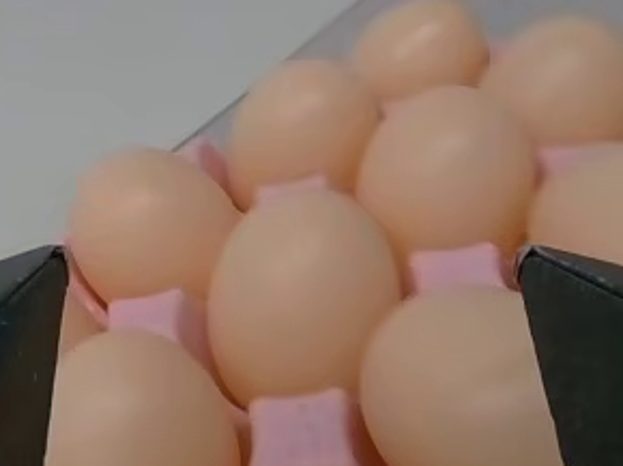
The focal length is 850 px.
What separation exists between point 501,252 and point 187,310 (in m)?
0.065

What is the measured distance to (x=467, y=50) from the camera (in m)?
0.232

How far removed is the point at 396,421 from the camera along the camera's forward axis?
137 millimetres

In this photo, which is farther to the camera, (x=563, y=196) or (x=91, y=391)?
(x=563, y=196)

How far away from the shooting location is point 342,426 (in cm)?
14.6

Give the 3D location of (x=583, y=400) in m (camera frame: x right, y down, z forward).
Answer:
(0.028, 0.018, 0.093)

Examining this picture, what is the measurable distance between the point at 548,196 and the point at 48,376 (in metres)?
0.110

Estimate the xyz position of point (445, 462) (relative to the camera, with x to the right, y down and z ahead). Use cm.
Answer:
(2.0, 3.5, 13.1)

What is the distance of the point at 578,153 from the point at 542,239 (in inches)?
1.43

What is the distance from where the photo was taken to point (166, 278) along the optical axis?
0.181 meters

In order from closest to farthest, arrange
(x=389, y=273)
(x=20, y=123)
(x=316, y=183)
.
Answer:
(x=389, y=273), (x=316, y=183), (x=20, y=123)

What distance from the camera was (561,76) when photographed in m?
0.207

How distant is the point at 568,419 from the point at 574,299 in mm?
14

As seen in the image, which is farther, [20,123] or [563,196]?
[20,123]

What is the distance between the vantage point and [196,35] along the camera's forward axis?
1.146ft

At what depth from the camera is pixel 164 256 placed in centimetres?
18.2

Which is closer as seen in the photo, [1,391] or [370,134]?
[1,391]

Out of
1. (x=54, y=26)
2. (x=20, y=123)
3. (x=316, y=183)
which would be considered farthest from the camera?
(x=54, y=26)

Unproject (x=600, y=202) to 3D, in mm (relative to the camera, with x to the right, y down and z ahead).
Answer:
(51, -5, 157)

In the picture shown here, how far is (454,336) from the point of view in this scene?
138 mm

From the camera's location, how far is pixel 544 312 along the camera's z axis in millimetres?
105

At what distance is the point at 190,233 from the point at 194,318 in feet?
0.073
